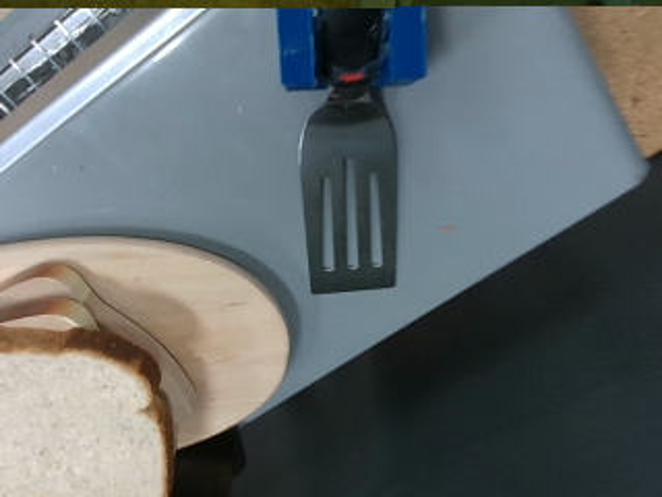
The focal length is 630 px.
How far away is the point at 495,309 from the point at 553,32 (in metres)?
0.28

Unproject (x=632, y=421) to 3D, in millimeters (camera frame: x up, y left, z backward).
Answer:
(-108, -180, -394)

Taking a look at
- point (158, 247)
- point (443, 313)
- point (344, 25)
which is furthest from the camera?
point (443, 313)

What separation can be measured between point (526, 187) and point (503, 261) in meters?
0.04

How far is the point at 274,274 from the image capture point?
0.30 metres

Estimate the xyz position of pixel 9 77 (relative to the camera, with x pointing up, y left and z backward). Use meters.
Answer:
(0.108, 0.213, -0.408)

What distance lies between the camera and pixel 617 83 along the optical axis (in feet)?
1.72

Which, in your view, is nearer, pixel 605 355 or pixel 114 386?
pixel 114 386

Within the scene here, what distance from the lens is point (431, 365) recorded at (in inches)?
19.92

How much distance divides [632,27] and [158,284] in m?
0.43

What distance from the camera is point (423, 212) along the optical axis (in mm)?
294

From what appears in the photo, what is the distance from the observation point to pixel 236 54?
25.6 cm

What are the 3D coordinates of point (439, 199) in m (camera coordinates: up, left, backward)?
(0.021, -0.045, -0.291)

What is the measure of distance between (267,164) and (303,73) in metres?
0.07

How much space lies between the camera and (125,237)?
0.937 feet

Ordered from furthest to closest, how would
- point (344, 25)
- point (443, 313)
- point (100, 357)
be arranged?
point (443, 313) > point (100, 357) > point (344, 25)

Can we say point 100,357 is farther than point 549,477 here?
No

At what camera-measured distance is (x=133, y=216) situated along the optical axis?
0.28 meters

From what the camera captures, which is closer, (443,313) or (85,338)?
(85,338)

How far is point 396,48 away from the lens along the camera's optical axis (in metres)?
0.21

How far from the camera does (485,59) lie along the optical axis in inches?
10.38

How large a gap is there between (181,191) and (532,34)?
6.42 inches

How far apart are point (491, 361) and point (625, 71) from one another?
0.26 meters
